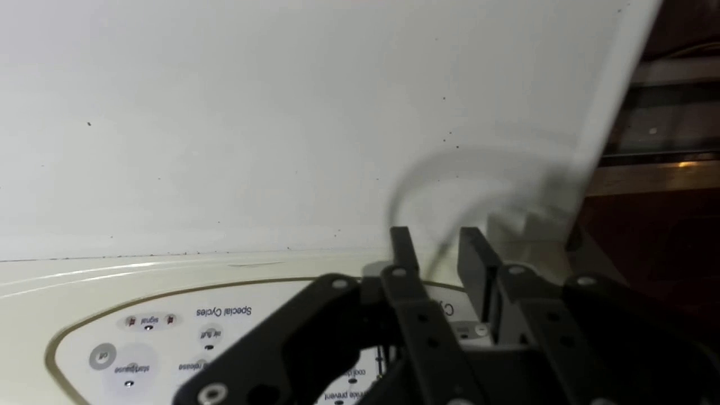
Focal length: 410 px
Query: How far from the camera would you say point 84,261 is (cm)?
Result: 33.7 centimeters
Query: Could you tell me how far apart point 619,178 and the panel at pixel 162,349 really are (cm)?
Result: 140.3 centimeters
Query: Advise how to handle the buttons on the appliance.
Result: Press them gently with a fingertip.
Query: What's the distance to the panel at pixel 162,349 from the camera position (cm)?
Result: 30.2 centimeters
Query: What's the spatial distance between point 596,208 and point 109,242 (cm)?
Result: 143.1 centimeters
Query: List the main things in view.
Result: A white appliance with a labelled control panel, a black robot gripper, and a dark reddish-brown area to the right.
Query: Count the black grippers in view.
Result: One
